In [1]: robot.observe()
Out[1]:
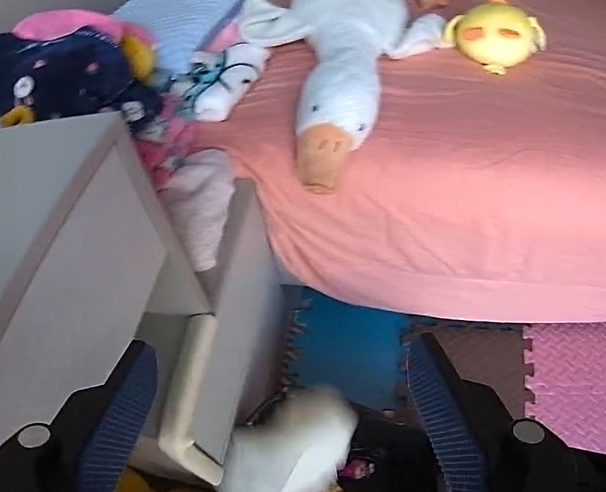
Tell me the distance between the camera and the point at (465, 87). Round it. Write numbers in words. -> eighty-one centimetres
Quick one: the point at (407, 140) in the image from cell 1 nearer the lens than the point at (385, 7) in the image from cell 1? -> yes
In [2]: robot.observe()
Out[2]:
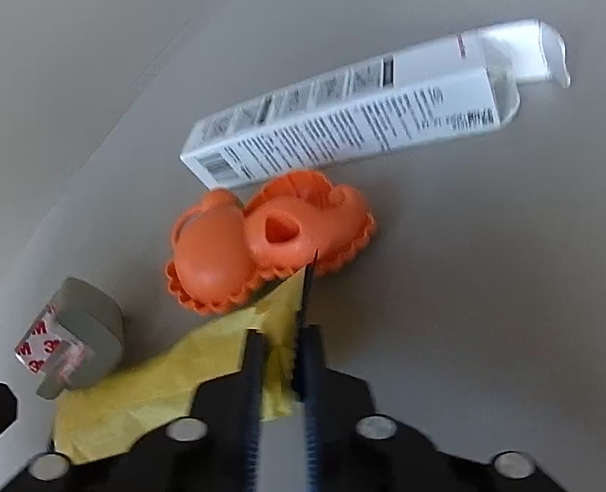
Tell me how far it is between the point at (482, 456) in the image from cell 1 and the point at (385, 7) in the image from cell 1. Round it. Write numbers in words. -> ninety-nine centimetres
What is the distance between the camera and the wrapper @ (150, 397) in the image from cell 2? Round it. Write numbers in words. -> thirteen centimetres
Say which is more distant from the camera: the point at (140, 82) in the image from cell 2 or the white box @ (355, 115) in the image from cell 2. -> the point at (140, 82) in the image from cell 2
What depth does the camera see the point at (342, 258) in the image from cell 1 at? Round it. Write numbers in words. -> eighty-six centimetres
